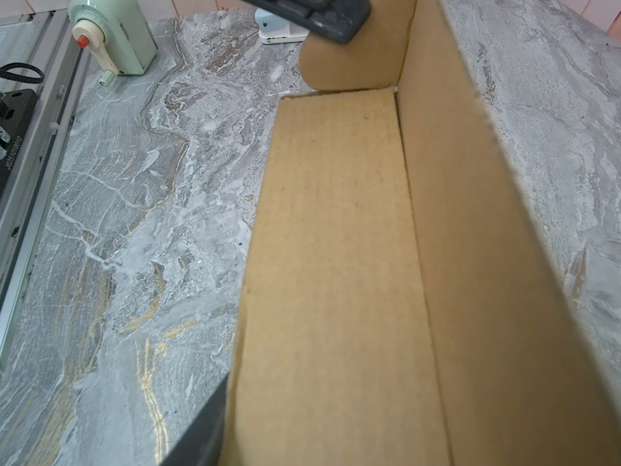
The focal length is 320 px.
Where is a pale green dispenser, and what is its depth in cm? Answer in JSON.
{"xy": [109, 29], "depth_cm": 36.4}
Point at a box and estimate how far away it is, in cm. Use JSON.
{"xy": [392, 358], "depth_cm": 6.8}
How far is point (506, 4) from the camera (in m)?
0.505
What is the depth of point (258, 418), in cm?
6.1
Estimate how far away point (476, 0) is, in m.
0.515
